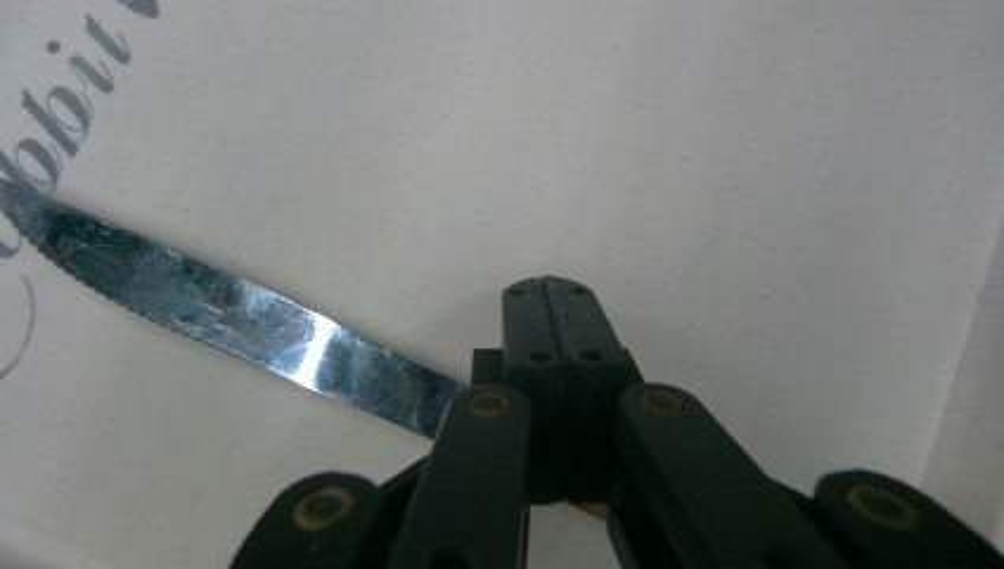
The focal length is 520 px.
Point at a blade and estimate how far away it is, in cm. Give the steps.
Position in the image: (223, 318)
Edge pixels: (205, 342), (234, 277)
Size in pixels = √((234 - 205)² + (342 - 277)²) = 71 px
True size ≈ 1.5 cm
Distance = focal length · true size / size in pixels = 520 · 1.5 / 71 = 11.0 cm
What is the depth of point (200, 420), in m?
0.11
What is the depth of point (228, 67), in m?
0.12
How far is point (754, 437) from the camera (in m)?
0.12
